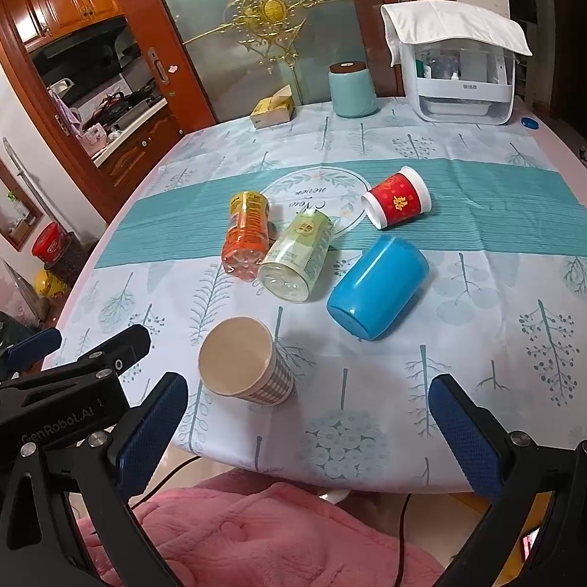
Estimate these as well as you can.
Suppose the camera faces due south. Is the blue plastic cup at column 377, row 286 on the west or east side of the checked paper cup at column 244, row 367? West.
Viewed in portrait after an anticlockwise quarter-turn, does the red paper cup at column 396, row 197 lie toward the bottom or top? Top.
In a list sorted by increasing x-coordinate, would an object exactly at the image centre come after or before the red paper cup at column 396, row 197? Before.
